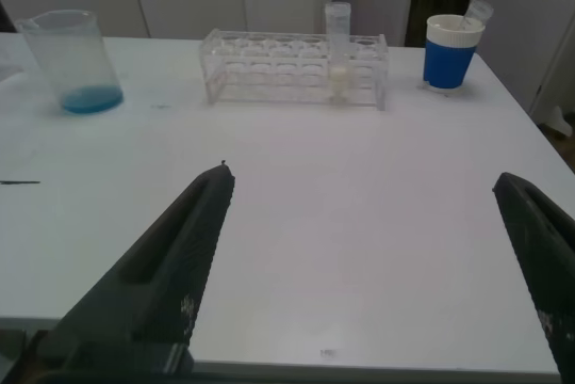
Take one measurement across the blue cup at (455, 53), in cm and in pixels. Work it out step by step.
True span ≈ 6.3 cm
Opposite edges: (426, 52), (473, 55)
Span in the image = √((473 - 426)² + (55 - 52)²) = 47 px
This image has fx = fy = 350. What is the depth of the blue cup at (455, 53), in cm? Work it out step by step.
Depth = focal length × true span / span in the image = 350 × 6.3 / 47 = 46.9 cm
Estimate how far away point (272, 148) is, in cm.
39.0
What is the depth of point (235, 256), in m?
0.28
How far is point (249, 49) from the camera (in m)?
0.45
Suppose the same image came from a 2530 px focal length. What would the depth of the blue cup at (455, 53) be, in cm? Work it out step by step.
Depth = focal length × true span / span in the image = 2530 × 6.3 / 47 = 339.1 cm
